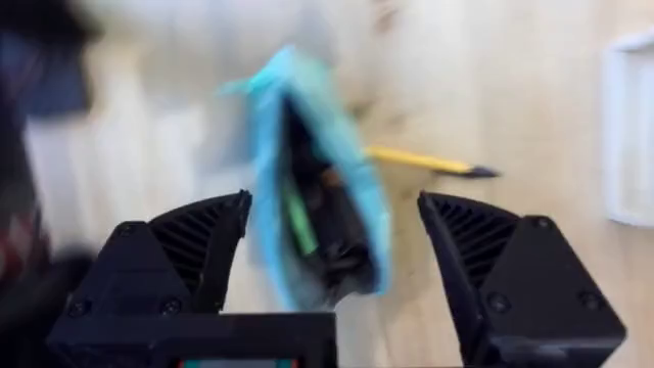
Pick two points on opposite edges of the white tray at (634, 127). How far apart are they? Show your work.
Actual span ≈ 18.7 cm
Edges: (627, 37), (627, 224)
Apparent span = 224 - 37 = 187 px
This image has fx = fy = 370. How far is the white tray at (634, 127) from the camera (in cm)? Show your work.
Depth = focal length × actual span / apparent span = 370 × 18.7 / 187 = 37.0 cm
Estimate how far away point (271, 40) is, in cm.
37.1
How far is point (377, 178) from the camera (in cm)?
38.3
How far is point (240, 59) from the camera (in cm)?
37.2
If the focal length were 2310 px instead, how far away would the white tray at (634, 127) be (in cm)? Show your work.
Depth = focal length × actual span / apparent span = 2310 × 18.7 / 187 = 231.0 cm
